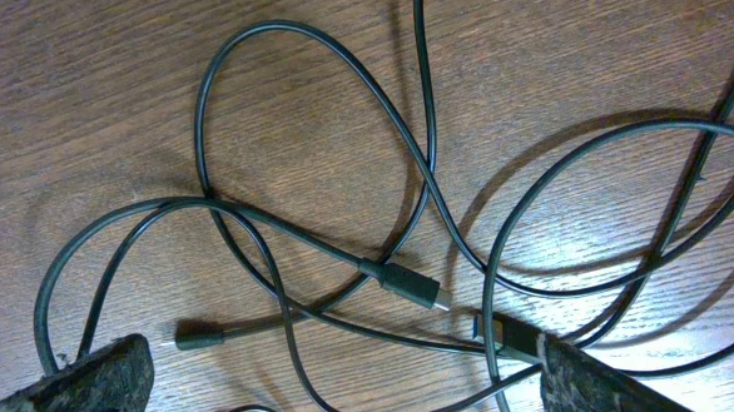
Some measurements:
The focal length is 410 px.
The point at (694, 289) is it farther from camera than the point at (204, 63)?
yes
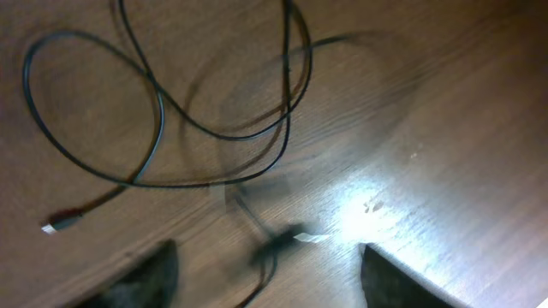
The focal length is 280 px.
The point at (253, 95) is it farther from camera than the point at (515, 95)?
no
